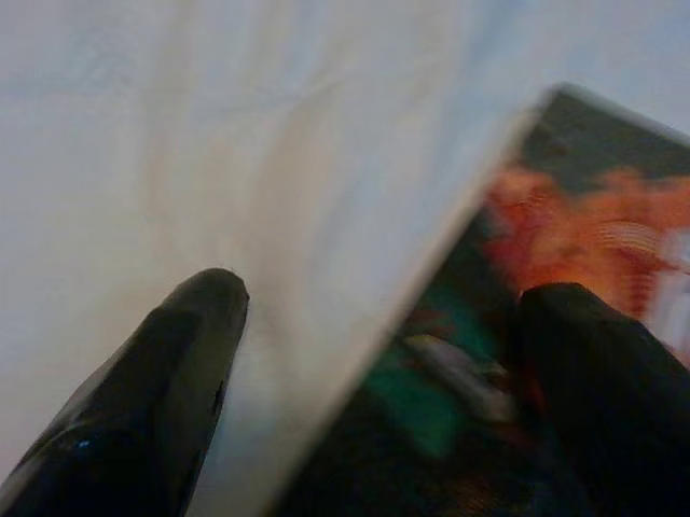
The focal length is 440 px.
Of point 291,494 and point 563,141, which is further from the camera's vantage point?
point 563,141

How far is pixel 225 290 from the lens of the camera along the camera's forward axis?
0.293ft

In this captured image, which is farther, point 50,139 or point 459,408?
point 50,139

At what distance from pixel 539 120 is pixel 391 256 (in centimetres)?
8.1

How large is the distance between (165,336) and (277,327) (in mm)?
38

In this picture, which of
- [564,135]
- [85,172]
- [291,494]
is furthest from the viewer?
[564,135]

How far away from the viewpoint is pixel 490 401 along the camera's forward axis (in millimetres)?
95

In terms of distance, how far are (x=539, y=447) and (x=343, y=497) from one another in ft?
0.14

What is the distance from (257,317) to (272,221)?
26 millimetres

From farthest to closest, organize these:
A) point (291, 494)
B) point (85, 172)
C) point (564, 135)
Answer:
1. point (564, 135)
2. point (85, 172)
3. point (291, 494)

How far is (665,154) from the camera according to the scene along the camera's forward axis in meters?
0.14

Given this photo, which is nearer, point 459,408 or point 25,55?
point 459,408

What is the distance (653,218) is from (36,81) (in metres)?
0.18

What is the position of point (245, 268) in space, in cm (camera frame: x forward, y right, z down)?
(11.1, -2.6, 0.2)

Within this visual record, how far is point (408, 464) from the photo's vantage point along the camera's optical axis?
8.8cm

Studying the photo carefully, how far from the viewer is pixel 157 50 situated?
136 millimetres

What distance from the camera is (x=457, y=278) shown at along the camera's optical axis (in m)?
0.11

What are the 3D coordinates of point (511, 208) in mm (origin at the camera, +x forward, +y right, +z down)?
(128, 47, -15)

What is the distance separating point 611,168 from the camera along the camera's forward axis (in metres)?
0.14

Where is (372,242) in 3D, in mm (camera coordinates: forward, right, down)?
(114, 6, -5)

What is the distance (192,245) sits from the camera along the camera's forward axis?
112 mm

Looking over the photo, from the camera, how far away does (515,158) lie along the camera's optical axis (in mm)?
138

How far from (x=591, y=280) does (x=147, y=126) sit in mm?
129
